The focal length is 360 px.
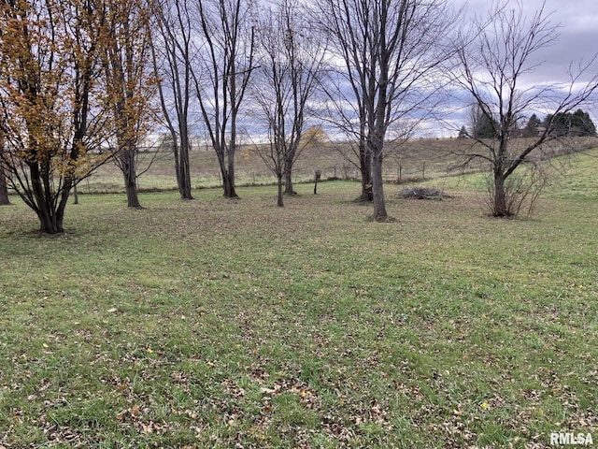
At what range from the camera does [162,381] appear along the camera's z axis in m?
2.79

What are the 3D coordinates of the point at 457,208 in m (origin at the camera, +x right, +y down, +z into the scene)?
(6.13, -0.63, 14.12)

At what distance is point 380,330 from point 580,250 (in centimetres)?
553

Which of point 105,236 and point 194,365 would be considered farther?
point 105,236

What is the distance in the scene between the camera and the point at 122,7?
7.88 meters

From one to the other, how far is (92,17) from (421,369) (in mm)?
8763

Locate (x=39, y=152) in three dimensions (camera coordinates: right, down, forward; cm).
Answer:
(-508, -142, 715)

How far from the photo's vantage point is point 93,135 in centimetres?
798

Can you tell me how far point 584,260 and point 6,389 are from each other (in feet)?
25.5

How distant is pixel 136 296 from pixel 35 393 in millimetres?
1930

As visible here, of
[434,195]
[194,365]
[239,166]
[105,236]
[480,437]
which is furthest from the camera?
[239,166]

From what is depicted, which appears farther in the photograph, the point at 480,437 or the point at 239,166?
the point at 239,166

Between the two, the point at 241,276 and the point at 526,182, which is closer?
the point at 241,276

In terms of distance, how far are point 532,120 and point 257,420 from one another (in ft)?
43.2

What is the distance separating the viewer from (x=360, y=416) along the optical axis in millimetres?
2486

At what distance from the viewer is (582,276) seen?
5332 millimetres

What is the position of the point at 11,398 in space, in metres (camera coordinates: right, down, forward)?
(-1.96, 1.18, 2.48)

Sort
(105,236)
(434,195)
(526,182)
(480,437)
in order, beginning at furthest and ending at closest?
(434,195) → (526,182) → (105,236) → (480,437)

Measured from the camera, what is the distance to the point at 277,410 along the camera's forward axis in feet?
8.27

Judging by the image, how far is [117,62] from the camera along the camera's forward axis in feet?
26.9

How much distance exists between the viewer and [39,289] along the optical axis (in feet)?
14.8

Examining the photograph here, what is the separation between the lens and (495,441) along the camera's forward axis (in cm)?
227

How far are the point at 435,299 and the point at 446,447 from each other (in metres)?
2.42
